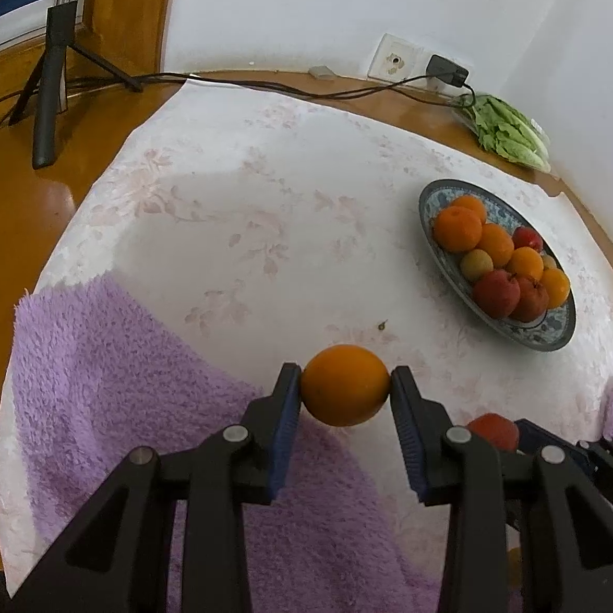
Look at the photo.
### Is the orange at (346, 383) small enough across to fit a 7 cm opening? Write 1 for yes and 0 for no.
1

### How far does the patterned plate at (552, 331) lie from the point of view of this shot? (in cm) Just the number.
21.9

### Which is farther out, the orange at (346, 383) or the red fruit at (496, 291)?
red fruit

